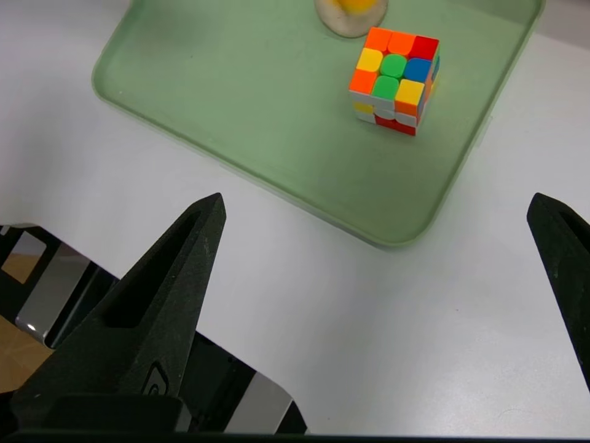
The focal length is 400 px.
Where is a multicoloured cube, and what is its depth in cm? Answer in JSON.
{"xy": [396, 71], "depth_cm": 29.8}
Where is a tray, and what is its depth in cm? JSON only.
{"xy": [229, 71], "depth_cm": 39.2}
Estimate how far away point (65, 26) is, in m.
0.444
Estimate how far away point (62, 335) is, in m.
0.501
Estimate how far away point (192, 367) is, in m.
0.468
